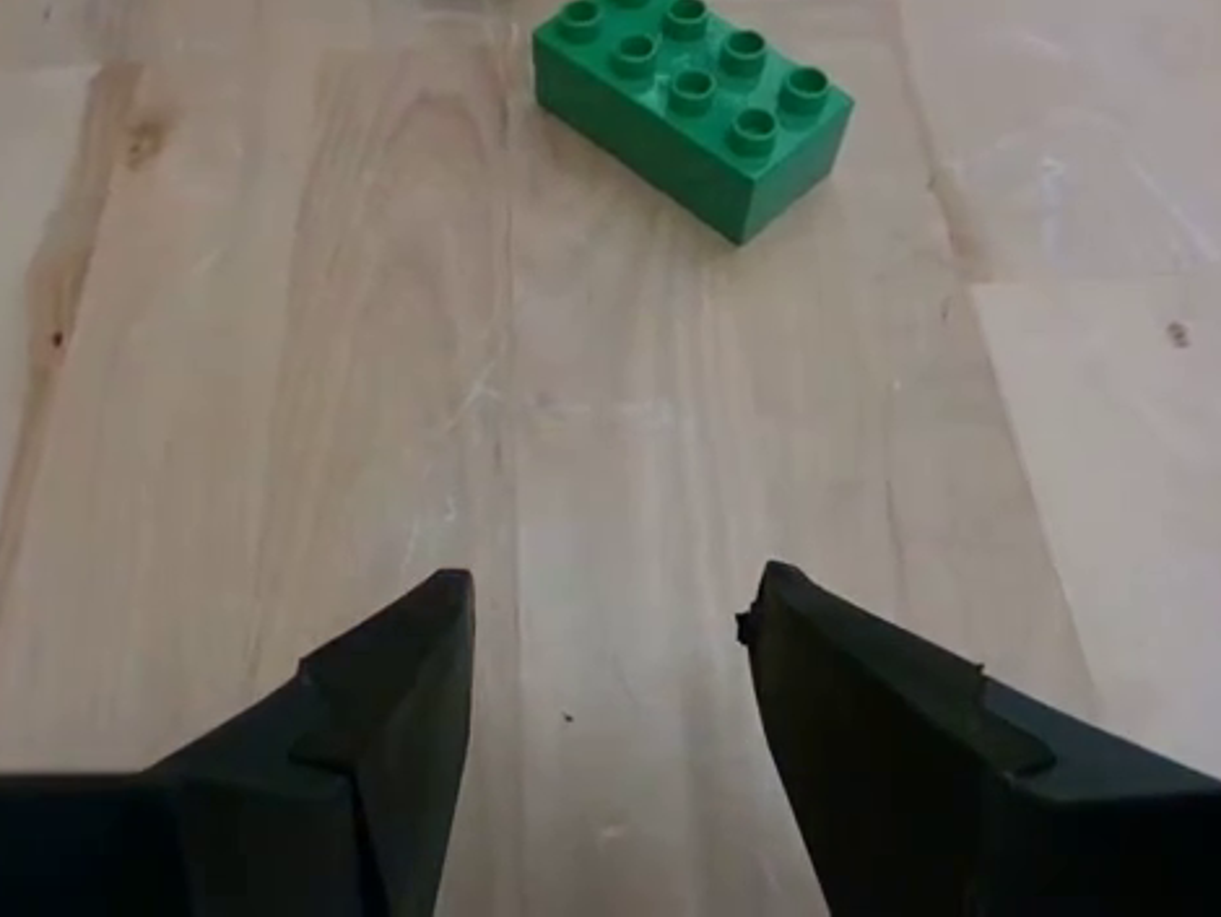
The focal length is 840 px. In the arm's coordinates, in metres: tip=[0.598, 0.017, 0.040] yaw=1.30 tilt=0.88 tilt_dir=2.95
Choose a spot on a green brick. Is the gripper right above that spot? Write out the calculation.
Green brick: at (694, 79)
Spot straight below the gripper: (623, 670)
Gap right in the picture ≈ 0.020 m
Gap up in the picture ≈ 0.114 m
Picture right, in the arm's axes = (cos(yaw), sin(yaw)) = (cos(1.30), sin(1.30)) = (0.267, 0.964)
Picture up, in the arm's axes = (-sin(yaw), cos(yaw)) = (-0.964, 0.267)
Move = gap right * picture right + gap up * picture up = 0.020 * (0.267, 0.964) + 0.114 * (-0.964, 0.267) = (-0.105, 0.050) m
Goal = tip + move = (0.598, 0.017) + (-0.105, 0.050) = (0.493, 0.067) m
Distance to move = sqrt((-0.105)^2 + 0.050^2) = 0.116 m
Lined up (within 0.02 m)? 0.116 >= 0.02, so no
